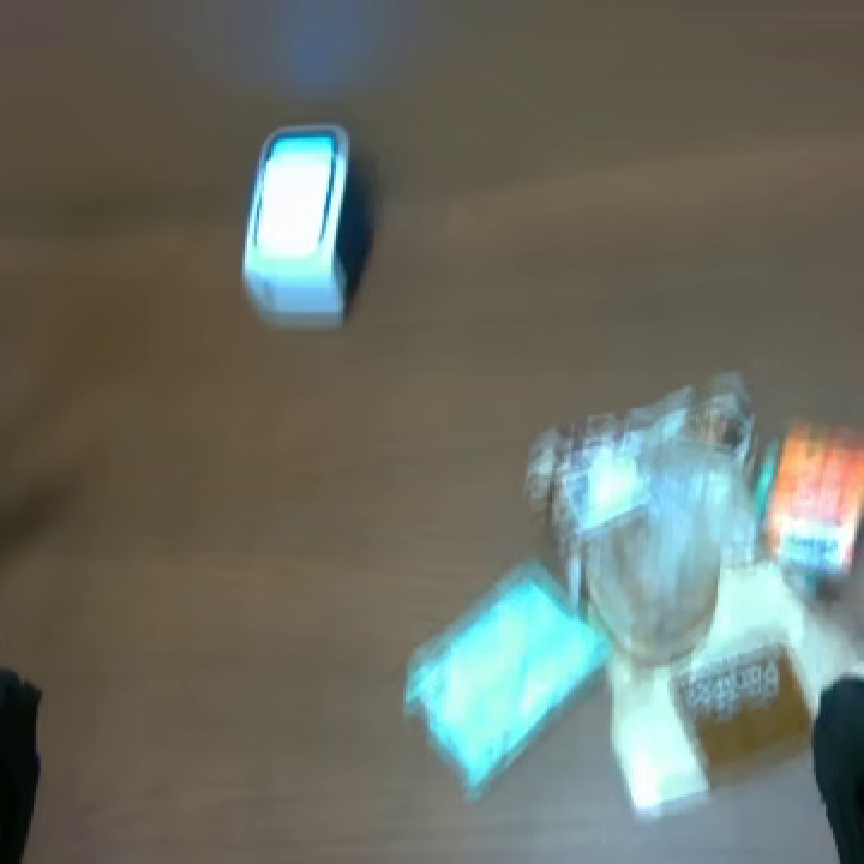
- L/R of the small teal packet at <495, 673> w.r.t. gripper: Right.
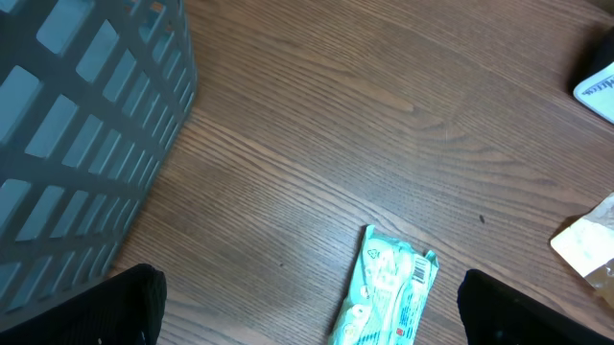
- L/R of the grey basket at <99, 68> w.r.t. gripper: Left.
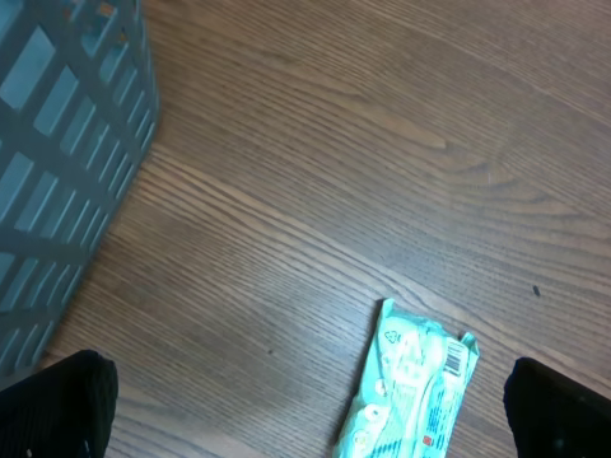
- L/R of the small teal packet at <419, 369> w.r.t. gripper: Right.
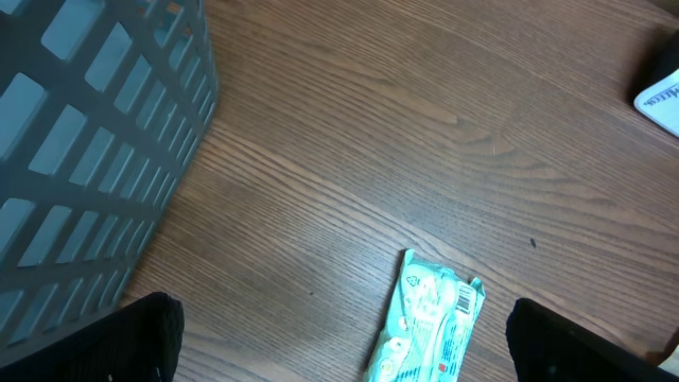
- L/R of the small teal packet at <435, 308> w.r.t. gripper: Right.
